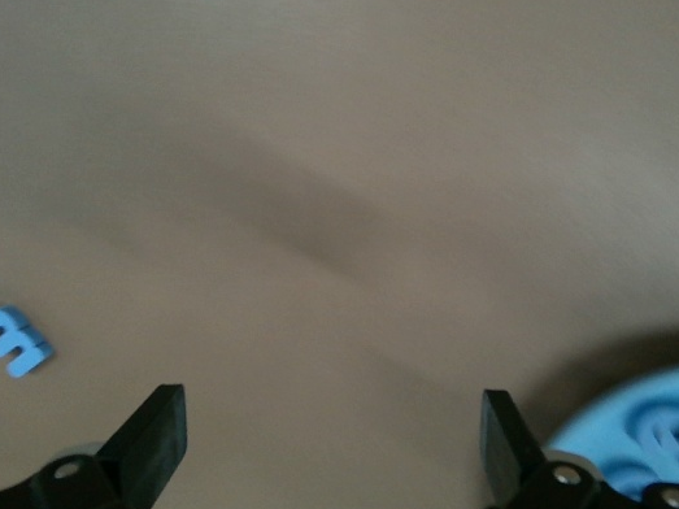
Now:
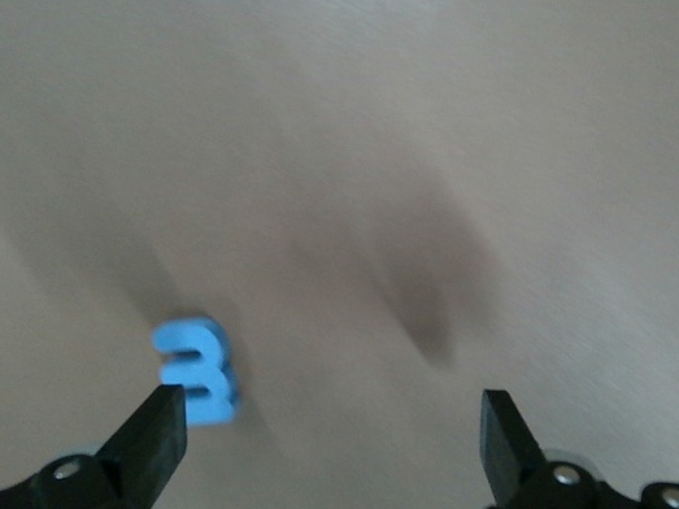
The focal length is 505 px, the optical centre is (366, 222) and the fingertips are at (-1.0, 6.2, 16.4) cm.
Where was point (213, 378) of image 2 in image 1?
[16, 339]
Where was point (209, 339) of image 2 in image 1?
[6, 318]
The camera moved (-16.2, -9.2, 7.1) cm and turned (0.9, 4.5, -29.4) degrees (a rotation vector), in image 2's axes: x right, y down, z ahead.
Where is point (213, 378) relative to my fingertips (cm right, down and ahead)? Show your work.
Match in image 1: (16, 339)
Lens distortion: small
Without the rotation = (16, 339) rotated by (-0.9, -4.5, 29.4) degrees = (-61, 145)
Shift in x = -61 − 213 = -274 px
Pixels from centre = -61 − 366 = -427 px
Depth = (focal length × move right − pixels from centre × move ahead) / shift = (505 × (-16.2) − (-427) × 7.1) / (-274) = (-8181 − (-3031.7)) / (-274) = -5149.3 / (-274) = 18.8 cm
Right of the camera = (x − centre x) × depth / focal length = (213 − 366) × 18.8 / 505 = -5.7 cm
Down from the camera = (y − centre y) × depth / focal length = (378 − 222) × 18.8 / 505 = 5.8 cm
Offset = (right, down, depth) − fingertips = (-5.7, 5.8, 18.8) − (-1.0, 6.2, 16.4) = (-4.7, -0.4, 2.4) cm
If I closed now, would that point be between the fingertips? no
